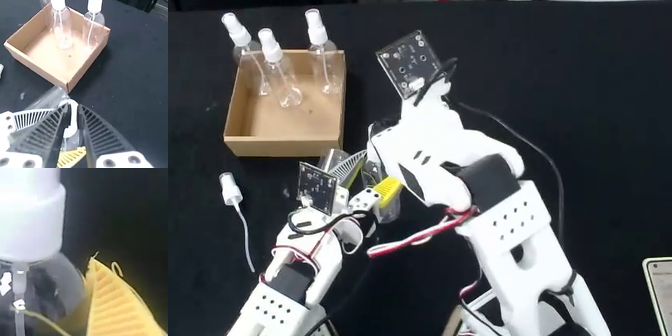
how far is point (131,284) from the upright bottle at (9,305) in real life
(Unit: millimetres) A rough figure will do. Leave out the unit.
238
distance point (6,275) and point (46,231)
(Unit: millimetres) A rough figure will do. Leave out the unit.
18
Given the upright bottle at (9,305) and point (90,230), return the one closer to the camera.
upright bottle at (9,305)
Is the camera closer to point (6,275) than to point (131,284)? Write 1 for yes and 0 for no.
1
I need to know which is nearer the camera, point (125,191) or point (76,289).
point (76,289)
Can you tell how far point (46,231) is from the camera (millimetres)? A rough figure will do. Leave out the unit.
101
What's the depth of point (4,295) in this frame (millimetres)? A rough figure will do. Leave out the unit.
104
